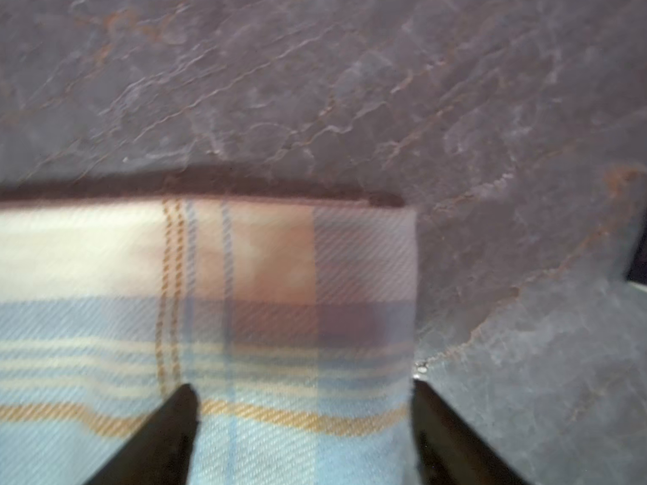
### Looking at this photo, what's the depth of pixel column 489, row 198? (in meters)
I'd say 0.146 m.

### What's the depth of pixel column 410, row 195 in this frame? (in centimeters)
The depth is 14.4 cm.

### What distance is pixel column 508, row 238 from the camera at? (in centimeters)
The depth is 14.6 cm.

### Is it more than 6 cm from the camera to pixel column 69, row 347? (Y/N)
Y.

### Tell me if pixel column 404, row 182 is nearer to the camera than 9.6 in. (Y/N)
Y.

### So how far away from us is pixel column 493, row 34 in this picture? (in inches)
The depth is 5.7 in.

